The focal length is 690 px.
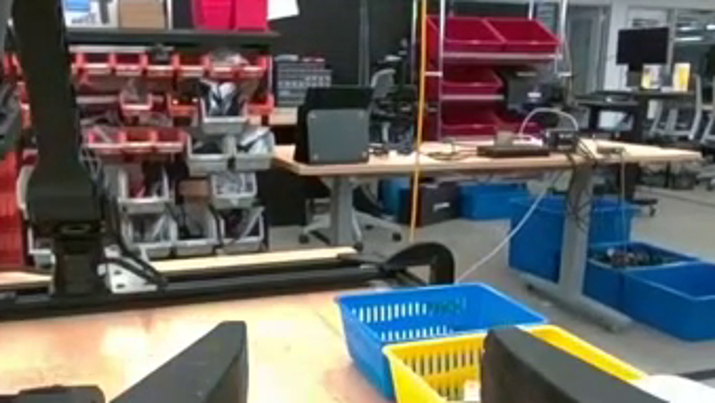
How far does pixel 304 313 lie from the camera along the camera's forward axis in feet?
2.356

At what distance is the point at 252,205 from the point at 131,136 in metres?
0.467

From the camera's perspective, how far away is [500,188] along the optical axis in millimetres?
4201

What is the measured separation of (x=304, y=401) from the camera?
1.725ft

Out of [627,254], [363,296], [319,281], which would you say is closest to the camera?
[363,296]

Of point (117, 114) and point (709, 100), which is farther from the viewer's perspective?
point (709, 100)

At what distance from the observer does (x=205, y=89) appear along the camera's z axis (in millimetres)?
2266

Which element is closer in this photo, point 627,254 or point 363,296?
point 363,296

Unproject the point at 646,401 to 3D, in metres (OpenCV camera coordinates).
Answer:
(0.032, 0.022, 0.078)

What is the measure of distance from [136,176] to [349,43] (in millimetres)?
2790

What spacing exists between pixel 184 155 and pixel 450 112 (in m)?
2.060

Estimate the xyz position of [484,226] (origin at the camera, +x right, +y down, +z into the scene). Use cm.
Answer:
(74.5, 15.6, 418.0)

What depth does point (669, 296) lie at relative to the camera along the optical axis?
289.2 centimetres

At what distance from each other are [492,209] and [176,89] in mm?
2457

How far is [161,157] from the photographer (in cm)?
227.1

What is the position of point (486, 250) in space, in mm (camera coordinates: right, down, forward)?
(685, 266, 3774)

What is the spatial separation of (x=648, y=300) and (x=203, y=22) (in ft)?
6.970

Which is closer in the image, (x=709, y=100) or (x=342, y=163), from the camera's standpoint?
(x=342, y=163)

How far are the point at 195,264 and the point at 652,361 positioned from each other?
2294mm

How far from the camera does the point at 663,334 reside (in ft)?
9.496

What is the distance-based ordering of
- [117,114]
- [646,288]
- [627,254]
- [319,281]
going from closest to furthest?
[319,281]
[117,114]
[646,288]
[627,254]

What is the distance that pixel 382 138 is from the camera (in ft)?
9.571

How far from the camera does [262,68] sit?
235.5 centimetres
